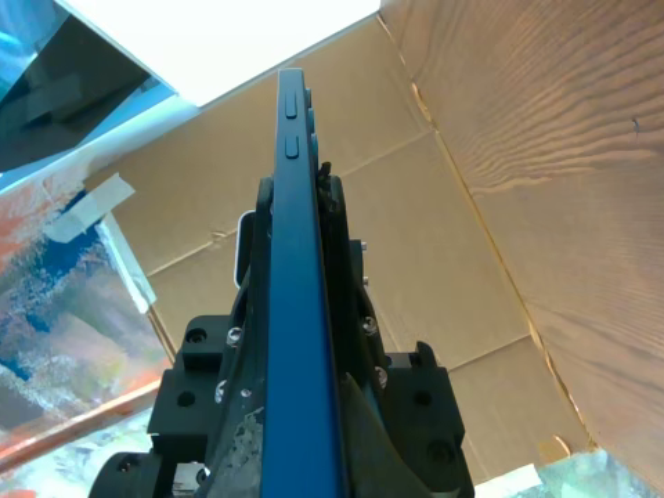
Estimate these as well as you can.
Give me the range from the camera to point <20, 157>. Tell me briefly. Its depth is about 75.9 centimeters.
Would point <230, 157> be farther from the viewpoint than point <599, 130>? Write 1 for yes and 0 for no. 1
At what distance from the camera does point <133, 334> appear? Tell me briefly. That's 78.3 centimeters.
